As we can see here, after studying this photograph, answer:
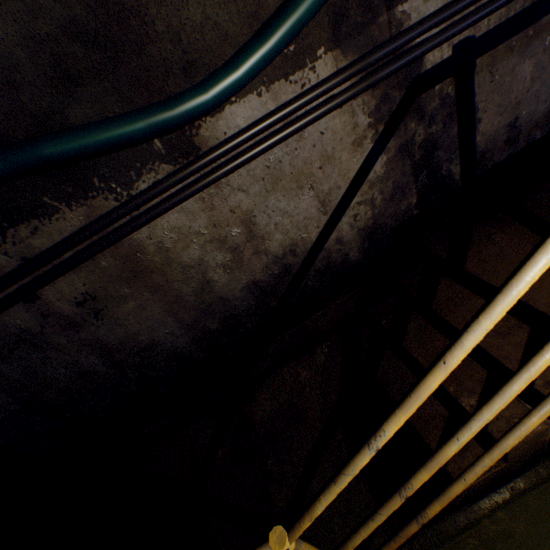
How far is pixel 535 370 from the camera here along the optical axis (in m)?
0.91

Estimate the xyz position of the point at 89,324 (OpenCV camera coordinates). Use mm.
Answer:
(-1243, 328, 1893)

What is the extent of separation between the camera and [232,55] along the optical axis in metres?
1.43

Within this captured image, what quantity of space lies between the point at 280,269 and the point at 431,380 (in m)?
1.49

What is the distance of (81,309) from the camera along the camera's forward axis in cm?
183

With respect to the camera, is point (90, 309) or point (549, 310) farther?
point (90, 309)

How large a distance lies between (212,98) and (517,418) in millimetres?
2109

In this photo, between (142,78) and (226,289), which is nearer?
(142,78)

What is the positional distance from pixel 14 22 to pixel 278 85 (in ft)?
3.72

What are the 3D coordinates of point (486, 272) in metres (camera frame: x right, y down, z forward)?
(1.20, -0.02, 1.65)

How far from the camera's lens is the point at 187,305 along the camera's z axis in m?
2.06

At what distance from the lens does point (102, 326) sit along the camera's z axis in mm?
1930

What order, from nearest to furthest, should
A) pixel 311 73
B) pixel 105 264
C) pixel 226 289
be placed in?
pixel 311 73 → pixel 105 264 → pixel 226 289

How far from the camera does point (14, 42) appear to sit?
1154 mm

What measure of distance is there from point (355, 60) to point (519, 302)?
156cm

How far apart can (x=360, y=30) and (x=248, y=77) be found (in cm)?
71

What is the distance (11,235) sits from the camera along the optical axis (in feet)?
4.93

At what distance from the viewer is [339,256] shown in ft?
7.46

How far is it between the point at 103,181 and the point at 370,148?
5.34 feet

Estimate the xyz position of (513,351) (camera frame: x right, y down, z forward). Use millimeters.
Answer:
(1190, 380, 1453)

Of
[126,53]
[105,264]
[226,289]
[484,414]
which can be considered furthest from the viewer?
[226,289]

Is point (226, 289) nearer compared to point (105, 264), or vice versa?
point (105, 264)

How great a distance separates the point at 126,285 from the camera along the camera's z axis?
6.05 ft
